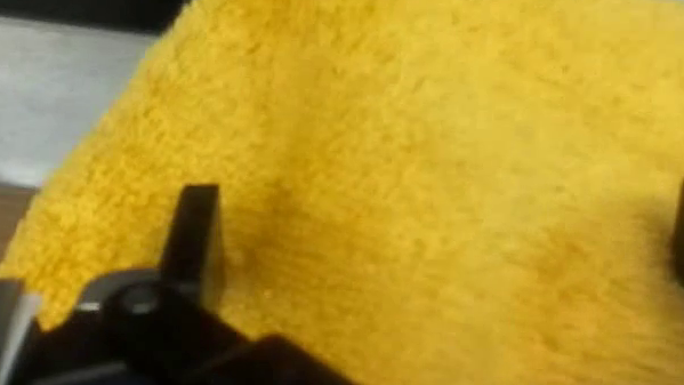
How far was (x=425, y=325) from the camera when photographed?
149mm

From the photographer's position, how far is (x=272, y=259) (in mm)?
153

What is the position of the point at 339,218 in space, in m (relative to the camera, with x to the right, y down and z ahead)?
(-0.001, 0.005, 0.155)

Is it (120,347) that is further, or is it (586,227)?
(586,227)

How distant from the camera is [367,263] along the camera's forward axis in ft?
0.499

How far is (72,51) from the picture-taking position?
92.7 centimetres

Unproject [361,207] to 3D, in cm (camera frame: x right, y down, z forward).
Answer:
(0.3, 0.3, 15.5)

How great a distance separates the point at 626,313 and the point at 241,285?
6.7cm

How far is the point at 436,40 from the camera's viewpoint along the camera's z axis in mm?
169

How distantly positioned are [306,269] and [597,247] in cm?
5.3

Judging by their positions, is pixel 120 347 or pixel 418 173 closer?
pixel 120 347

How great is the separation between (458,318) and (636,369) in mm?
30

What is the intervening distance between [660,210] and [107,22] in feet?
2.827

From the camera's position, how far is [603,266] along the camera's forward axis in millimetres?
154

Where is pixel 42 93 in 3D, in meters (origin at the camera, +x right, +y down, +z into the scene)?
(-0.336, -0.111, 0.922)

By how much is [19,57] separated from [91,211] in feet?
2.808

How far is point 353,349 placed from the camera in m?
0.148

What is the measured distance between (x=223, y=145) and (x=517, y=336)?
2.52 inches

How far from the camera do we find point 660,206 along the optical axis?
159 mm

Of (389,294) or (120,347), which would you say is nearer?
(120,347)

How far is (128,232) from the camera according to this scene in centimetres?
15.1
